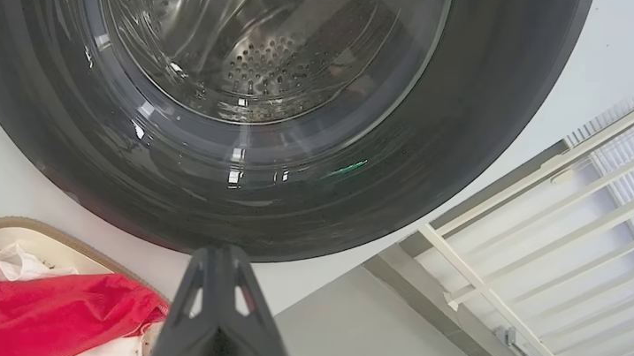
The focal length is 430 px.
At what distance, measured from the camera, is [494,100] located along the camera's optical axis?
1.318ft

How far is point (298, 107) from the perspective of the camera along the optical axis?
45.4cm

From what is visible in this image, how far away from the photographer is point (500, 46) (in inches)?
15.22

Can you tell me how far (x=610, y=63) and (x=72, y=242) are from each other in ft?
1.793

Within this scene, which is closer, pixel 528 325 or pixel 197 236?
pixel 197 236

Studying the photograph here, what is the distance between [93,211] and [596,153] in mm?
1555

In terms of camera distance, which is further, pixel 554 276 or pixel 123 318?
pixel 554 276

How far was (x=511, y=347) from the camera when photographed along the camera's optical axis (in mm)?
1932

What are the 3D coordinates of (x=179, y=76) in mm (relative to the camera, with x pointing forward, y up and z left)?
(421, 102, 136)

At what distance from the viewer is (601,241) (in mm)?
1690

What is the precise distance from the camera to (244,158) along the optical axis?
458 millimetres

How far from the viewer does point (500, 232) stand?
1678 mm

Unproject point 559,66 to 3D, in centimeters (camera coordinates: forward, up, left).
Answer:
(37.5, 8.3, -18.0)

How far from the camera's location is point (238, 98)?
448mm

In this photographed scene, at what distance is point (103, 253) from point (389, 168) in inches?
13.34

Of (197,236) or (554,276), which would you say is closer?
(197,236)

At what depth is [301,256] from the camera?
0.454m

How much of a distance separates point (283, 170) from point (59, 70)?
240mm

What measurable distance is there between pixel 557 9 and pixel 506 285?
161.6cm

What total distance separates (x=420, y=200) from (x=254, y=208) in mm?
163

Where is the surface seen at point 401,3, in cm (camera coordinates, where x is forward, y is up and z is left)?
(40.0, 14.6, -6.9)
